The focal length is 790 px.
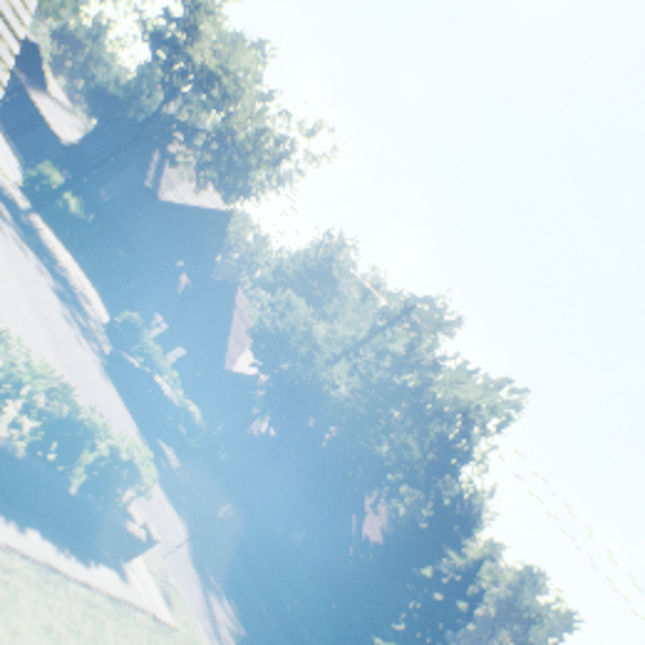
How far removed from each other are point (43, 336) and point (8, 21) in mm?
13870

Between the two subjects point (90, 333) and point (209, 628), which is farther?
point (90, 333)

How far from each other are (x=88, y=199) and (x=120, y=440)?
155ft

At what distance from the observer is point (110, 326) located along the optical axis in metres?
40.1

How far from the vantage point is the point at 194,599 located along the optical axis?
21061 mm

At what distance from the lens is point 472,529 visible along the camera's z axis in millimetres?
35228

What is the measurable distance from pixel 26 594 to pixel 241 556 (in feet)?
73.3

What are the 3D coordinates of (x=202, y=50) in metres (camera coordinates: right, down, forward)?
(-7.12, -15.60, 46.47)

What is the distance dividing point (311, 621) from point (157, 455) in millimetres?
9023

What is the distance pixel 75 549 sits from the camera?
1438 cm

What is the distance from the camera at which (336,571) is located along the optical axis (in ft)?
112

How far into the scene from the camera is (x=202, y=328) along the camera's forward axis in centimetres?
5125

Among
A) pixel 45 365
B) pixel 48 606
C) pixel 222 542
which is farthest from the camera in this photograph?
pixel 222 542

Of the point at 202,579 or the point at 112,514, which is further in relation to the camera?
the point at 202,579

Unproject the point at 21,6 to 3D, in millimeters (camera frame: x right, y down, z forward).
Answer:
(-4939, -5107, 12965)

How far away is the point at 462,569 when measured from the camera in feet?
134

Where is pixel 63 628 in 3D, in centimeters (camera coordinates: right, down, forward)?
(-392, 461, 1154)

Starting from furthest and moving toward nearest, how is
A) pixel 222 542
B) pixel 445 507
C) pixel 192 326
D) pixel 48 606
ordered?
pixel 192 326
pixel 445 507
pixel 222 542
pixel 48 606

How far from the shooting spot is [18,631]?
33.3ft

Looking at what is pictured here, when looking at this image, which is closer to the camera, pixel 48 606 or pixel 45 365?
pixel 48 606

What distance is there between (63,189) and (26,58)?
38.6 m

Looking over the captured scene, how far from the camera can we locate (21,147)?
64062 mm

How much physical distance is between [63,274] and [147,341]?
17.7 feet
